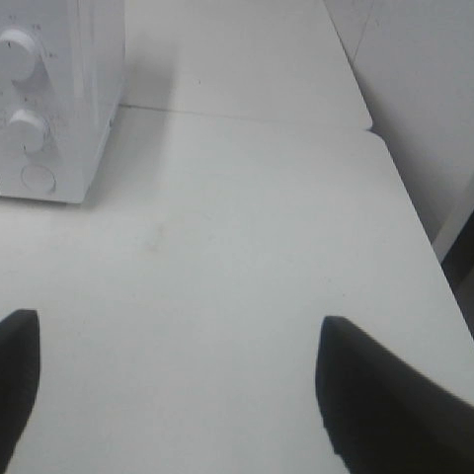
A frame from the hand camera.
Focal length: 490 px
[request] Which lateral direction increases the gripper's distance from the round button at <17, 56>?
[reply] right
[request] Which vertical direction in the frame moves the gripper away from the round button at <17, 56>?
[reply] down
